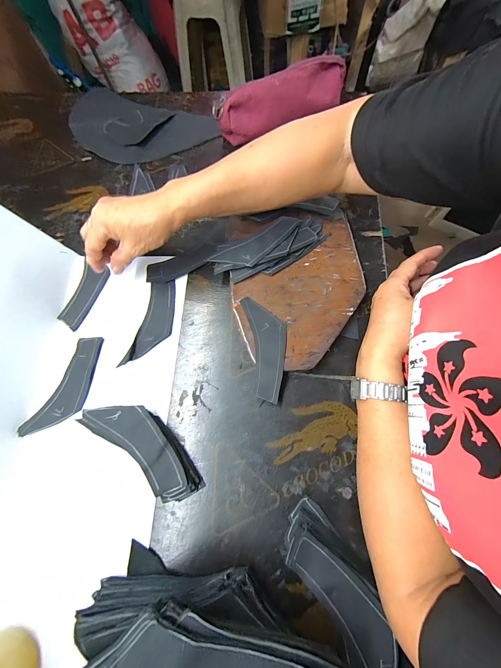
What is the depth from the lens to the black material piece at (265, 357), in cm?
32.1
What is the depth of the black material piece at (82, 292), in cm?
37.0
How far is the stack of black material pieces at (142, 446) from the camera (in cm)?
29.3
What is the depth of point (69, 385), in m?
0.328
